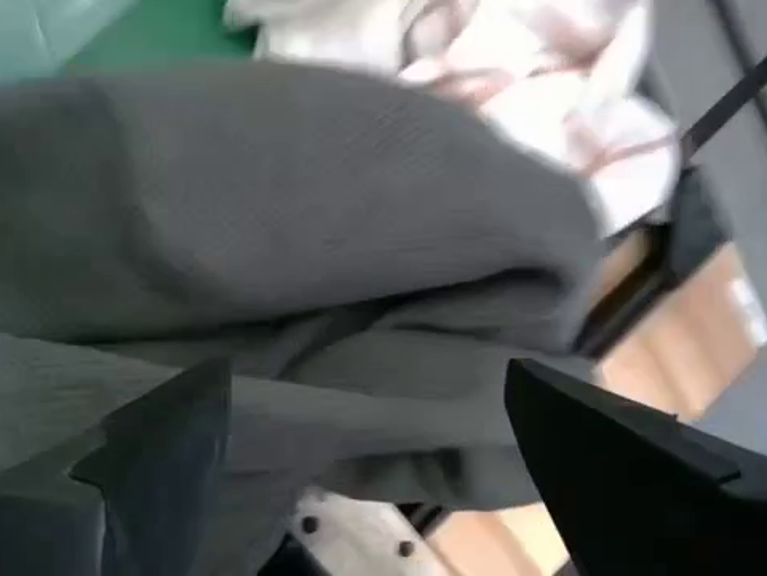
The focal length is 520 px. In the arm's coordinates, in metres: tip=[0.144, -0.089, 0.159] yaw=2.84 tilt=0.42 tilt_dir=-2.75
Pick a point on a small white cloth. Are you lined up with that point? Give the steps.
Small white cloth: at (536, 61)
Where the gripper would land: (238, 296)
Gap right in the image ≈ 0.117 m
Gap up in the image ≈ 0.106 m
Image right, in the arm's axes = (cos(yaw), sin(yaw)) = (cos(2.84), sin(2.84)) = (-0.955, 0.297)
Image up, in the arm's axes = (-sin(yaw), cos(yaw)) = (-0.297, -0.955)
Move = gap right × image right + gap up × image up = 0.117 × (-0.955, 0.297) + 0.106 × (-0.297, -0.955) = (-0.143, -0.066) m
Goal = tip + move = (0.144, -0.089) + (-0.143, -0.066) = (0.001, -0.155) m
Length of the move = √((-0.143)² + (-0.066)²) = 0.157 m
Lined up (within 0.02 m)? 0.157 ≥ 0.02, so no
